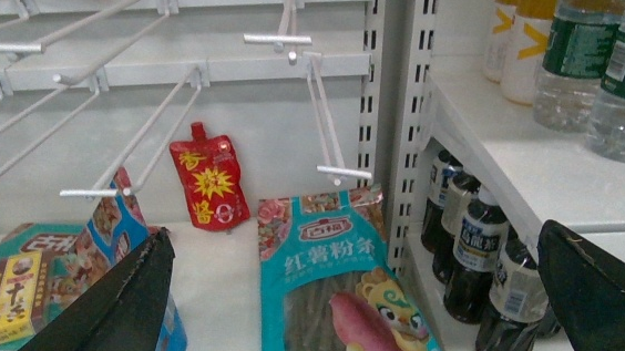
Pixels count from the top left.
Of the teal snack bag and the red pouch, the lower depth value goes to the teal snack bag.
A straight line from the teal snack bag to the red pouch would be 284 mm long.
For the red pouch, the width is 91 mm.
